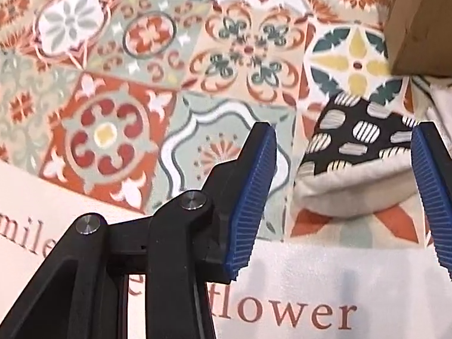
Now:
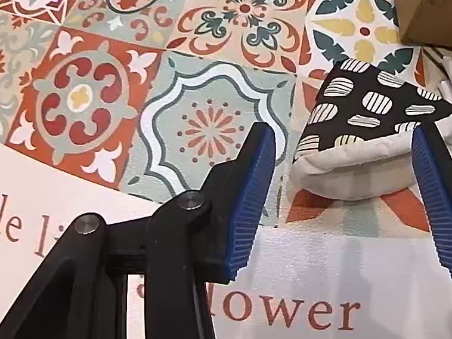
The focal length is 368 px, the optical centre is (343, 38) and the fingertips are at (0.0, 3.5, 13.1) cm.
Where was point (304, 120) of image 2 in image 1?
[303, 148]
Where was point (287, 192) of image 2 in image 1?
[291, 211]
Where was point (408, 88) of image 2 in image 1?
[394, 117]
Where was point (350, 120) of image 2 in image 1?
[341, 148]
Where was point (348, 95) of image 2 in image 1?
[340, 127]
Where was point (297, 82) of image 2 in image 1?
[297, 115]
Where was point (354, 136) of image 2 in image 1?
[344, 162]
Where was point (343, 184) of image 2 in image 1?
[339, 202]
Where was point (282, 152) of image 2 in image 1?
[286, 177]
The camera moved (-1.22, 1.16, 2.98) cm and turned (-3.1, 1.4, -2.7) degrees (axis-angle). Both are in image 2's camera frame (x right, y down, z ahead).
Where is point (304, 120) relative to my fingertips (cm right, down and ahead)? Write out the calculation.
In image 1: (303, 148)
Lens distortion: small
Corrected for the turn = (303, 148) rotated by (3.1, -1.4, 2.7) degrees = (290, 125)
Shift in x = 290 − 304 = -14 px
Pixels from centre = 290 − 343 = -53 px
Depth = (focal length × move right − pixels from centre × move ahead) / shift = (368 × (-1.22) − (-53) × 2.98) / (-14) = (-448.96 − (-157.94)) / (-14) = -291.02 / (-14) = 20.8 cm
Right of the camera = (x − centre x) × depth / focal length = (304 − 343) × 20.8 / 368 = -2.2 cm
Down from the camera = (y − centre y) × depth / focal length = (120 − 38) × 20.8 / 368 = 4.6 cm
From the fingertips = (right, down, depth) − fingertips = (-2.2, 4.6, 20.8) − (0.0, 3.5, 13.1) = (-2.2, 1.1, 7.7) cm
Would the fingertips close on that exact spot? no
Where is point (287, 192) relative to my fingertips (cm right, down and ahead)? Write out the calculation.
In image 1: (291, 211)
Lens distortion: too large to triangulate
Depth ≈ 18.8 cm
Right of the camera ≈ -3.1 cm
Down from the camera ≈ 8.5 cm
From the fingertips = (right, down, depth) − fingertips = (-3.1, 8.5, 18.8) − (0.0, 3.5, 13.1) = (-3.1, 5.0, 5.7) cm
Would the fingertips close on that exact spot? no
